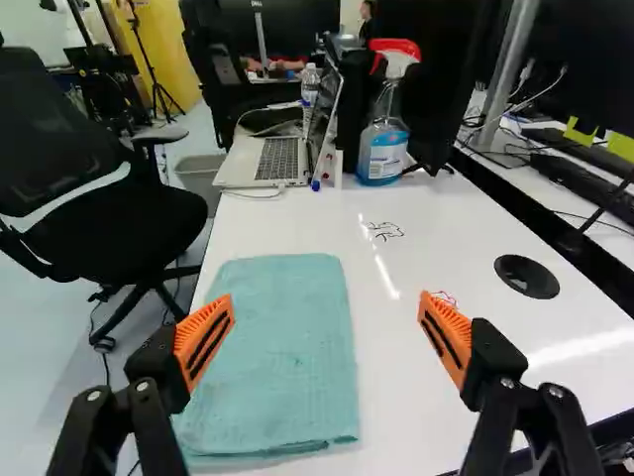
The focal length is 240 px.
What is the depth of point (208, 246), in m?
0.409
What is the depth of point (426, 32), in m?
0.462
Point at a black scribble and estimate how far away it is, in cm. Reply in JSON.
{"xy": [384, 230], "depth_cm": 44.9}
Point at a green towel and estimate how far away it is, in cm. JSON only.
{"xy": [272, 347], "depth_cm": 26.8}
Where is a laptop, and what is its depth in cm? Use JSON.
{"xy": [272, 159], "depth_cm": 64.5}
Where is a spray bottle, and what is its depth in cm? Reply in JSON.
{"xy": [383, 139], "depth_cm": 49.5}
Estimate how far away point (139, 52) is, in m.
2.712
